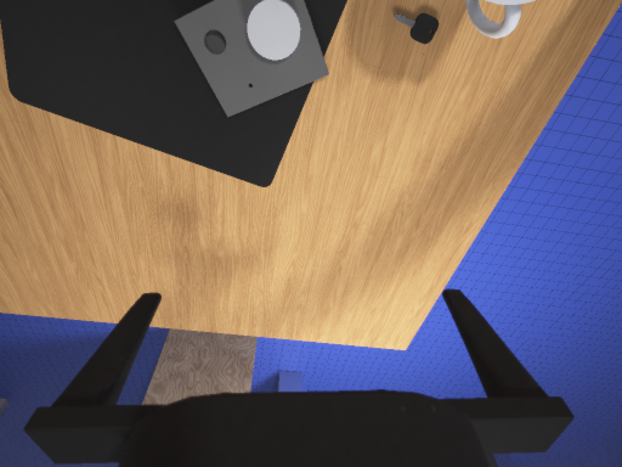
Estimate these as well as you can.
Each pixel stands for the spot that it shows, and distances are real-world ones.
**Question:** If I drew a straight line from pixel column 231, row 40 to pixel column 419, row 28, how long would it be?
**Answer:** about 18.1cm

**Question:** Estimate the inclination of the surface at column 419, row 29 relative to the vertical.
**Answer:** about 89°

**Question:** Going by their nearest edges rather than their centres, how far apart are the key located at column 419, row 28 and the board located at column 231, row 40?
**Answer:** about 7.4cm

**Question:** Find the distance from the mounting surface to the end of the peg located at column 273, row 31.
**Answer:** about 0.9cm

